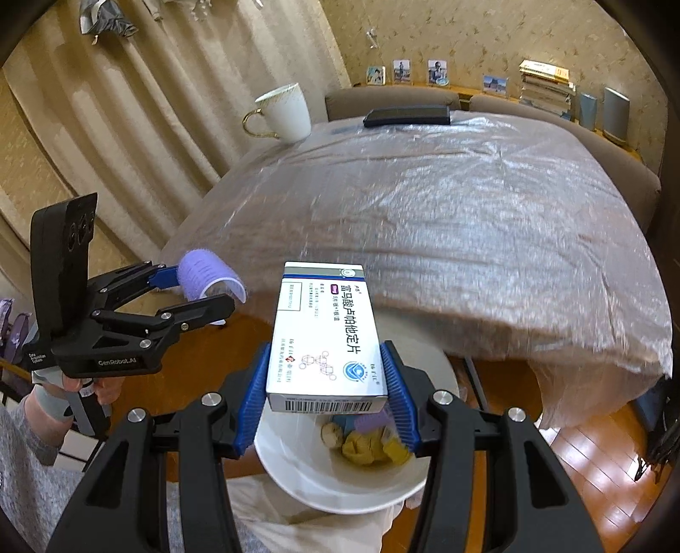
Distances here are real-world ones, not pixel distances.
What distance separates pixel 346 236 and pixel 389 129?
26.7 centimetres

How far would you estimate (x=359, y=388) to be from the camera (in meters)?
0.098

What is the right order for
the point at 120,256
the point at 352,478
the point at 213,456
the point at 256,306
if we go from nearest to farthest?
the point at 213,456 → the point at 256,306 → the point at 352,478 → the point at 120,256

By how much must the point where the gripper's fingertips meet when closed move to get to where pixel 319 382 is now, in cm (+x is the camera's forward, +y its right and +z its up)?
(-3.0, -0.5, -0.1)

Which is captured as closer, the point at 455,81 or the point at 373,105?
the point at 455,81

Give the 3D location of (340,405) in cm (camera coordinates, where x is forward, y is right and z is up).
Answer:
(9.8, 0.5, -4.8)

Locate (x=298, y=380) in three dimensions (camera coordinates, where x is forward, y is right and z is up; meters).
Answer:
(0.099, -0.012, -0.037)

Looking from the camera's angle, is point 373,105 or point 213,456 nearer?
point 213,456

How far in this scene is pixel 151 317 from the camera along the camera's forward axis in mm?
123

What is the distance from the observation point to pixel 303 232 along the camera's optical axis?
27.5 centimetres

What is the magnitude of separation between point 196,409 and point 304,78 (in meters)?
1.752

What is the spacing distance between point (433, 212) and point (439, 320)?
11.3 centimetres

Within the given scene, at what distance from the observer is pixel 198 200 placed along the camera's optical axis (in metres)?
1.253

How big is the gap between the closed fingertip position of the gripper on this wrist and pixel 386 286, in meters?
0.092

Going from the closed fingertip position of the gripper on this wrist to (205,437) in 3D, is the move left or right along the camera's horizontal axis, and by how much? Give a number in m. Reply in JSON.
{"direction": "left", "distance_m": 0.035}

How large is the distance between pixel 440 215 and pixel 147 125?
4.440 ft

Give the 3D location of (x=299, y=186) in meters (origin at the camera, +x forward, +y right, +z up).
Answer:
(0.341, -0.039, 0.138)

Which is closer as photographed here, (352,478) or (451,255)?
(451,255)

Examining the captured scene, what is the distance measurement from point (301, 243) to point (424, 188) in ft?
0.481

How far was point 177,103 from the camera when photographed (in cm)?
88.6

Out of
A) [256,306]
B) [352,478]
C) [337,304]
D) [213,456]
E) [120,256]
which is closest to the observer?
[213,456]

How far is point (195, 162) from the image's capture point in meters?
1.106

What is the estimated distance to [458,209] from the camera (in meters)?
0.224

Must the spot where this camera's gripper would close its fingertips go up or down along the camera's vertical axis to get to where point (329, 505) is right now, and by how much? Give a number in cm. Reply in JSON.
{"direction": "down", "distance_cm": 22.1}

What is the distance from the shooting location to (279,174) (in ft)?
1.287

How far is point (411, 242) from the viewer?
0.219 metres

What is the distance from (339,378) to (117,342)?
11.6 cm
